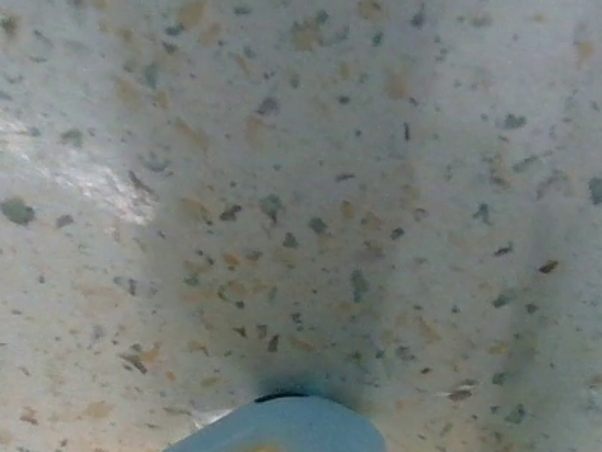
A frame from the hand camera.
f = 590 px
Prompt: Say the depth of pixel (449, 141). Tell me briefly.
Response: Seen from the camera, pixel (449, 141) lies at a depth of 6.8 cm.

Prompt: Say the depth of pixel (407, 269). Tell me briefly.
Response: Seen from the camera, pixel (407, 269) lies at a depth of 7.5 cm.

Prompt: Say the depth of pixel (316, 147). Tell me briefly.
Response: Seen from the camera, pixel (316, 147) lies at a depth of 7.0 cm.

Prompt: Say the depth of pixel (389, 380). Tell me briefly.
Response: Seen from the camera, pixel (389, 380) lies at a depth of 8.2 cm.

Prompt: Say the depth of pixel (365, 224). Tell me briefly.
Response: Seen from the camera, pixel (365, 224) lies at a depth of 7.3 cm.

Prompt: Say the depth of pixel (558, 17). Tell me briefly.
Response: Seen from the camera, pixel (558, 17) lies at a depth of 6.2 cm.

